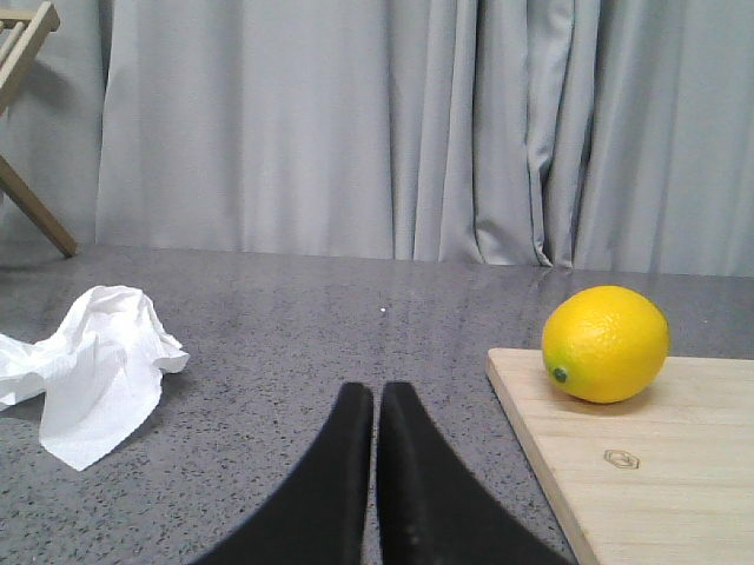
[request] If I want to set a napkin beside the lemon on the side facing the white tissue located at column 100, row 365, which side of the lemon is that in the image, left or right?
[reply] left
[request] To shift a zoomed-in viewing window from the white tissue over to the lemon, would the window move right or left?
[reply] right
